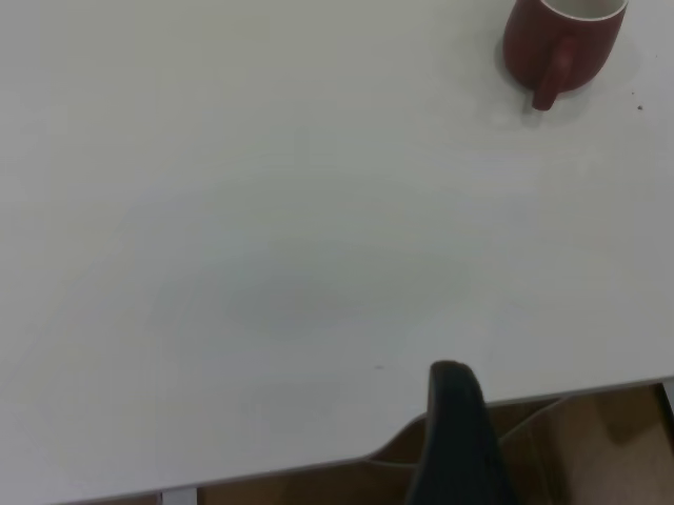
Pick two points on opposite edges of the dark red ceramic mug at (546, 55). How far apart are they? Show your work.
Real size ≈ 8.7 cm
Endpoints: (503, 55), (608, 55)
Apparent size = 608 - 503 = 105 px
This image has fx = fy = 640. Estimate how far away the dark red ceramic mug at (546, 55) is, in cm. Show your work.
Distance from the camera = focal length × real size / apparent size = 640 × 8.7 / 105 = 53.0 cm
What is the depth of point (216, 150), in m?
0.55
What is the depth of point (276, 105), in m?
0.57
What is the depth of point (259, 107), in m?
0.56
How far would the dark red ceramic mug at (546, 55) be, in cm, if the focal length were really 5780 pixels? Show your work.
Distance from the camera = focal length × real size / apparent size = 5780 × 8.7 / 105 = 478.9 cm
